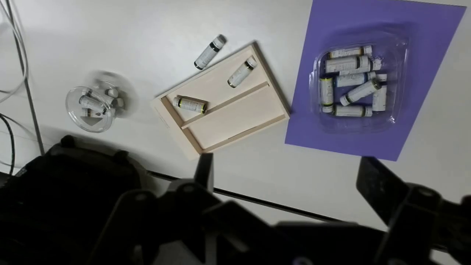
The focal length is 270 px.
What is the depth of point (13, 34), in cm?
65.3
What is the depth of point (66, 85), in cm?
69.6
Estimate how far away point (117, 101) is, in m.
0.674
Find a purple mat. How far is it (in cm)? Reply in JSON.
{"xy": [423, 47], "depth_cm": 51.2}
